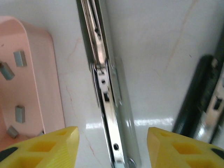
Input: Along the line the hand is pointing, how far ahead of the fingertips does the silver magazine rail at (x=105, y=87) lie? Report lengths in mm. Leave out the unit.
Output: 49
